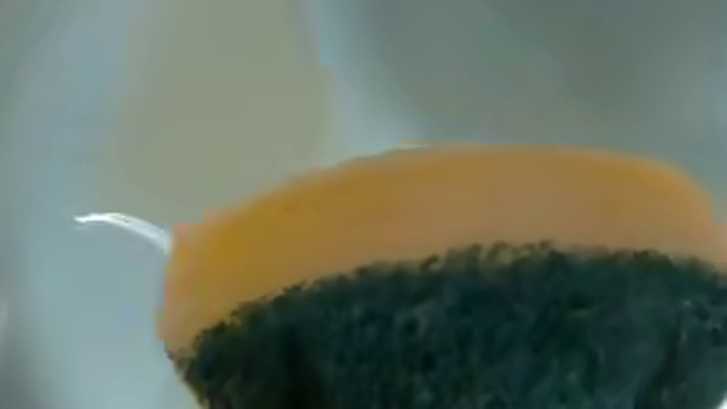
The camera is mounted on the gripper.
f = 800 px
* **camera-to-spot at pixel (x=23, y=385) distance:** 128 millimeters.
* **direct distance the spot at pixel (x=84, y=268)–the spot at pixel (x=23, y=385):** 21 millimeters.
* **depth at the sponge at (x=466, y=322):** 75 millimeters.
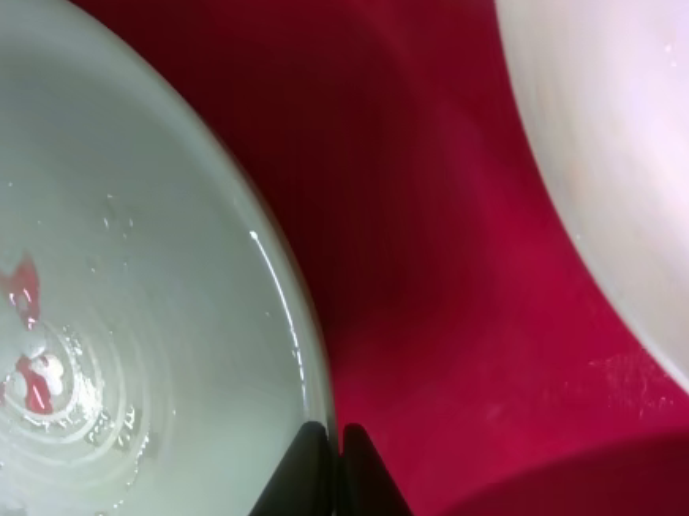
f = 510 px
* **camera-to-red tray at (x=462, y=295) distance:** 94 millimeters.
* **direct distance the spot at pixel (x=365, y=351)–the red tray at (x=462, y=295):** 23 millimeters.
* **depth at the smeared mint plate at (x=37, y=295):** 123 millimeters.
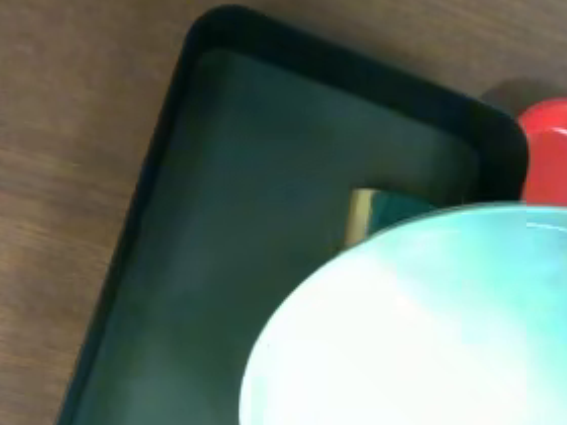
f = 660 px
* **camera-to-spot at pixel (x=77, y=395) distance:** 313 millimeters.
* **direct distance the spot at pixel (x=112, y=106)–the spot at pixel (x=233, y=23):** 75 millimeters.
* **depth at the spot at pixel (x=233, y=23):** 329 millimeters.
